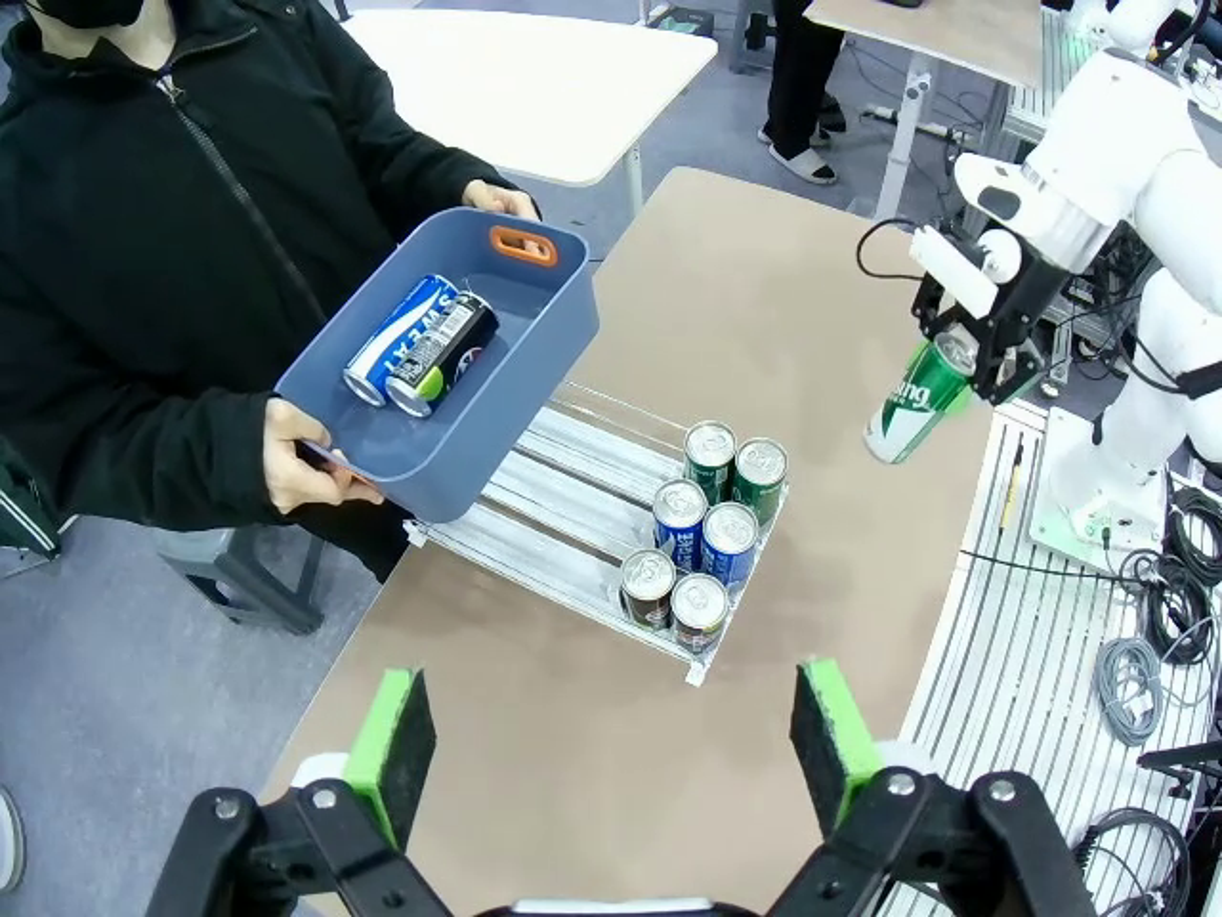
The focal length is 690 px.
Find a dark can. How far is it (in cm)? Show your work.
Pixel: (447, 348)
Opposite edges: (399, 407), (485, 302)
Apparent span = √((485 - 399)² + (407 - 302)²) = 136 px
Actual span ≈ 12.5 cm
Depth = focal length · actual span / apparent span = 690 · 12.5 / 136 = 63.4 cm
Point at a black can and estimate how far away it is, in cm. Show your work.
Pixel: (646, 574)
Opposite edges: (621, 589), (671, 589)
Apparent span = 671 - 621 = 50 px
Actual span ≈ 4.6 cm
Depth = focal length · actual span / apparent span = 690 · 4.6 / 50 = 63.5 cm
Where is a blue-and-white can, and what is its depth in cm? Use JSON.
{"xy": [430, 297], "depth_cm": 62.8}
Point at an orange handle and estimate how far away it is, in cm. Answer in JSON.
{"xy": [510, 239], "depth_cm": 64.6}
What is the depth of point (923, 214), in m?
2.260
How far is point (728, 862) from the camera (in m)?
0.601
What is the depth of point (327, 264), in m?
0.658
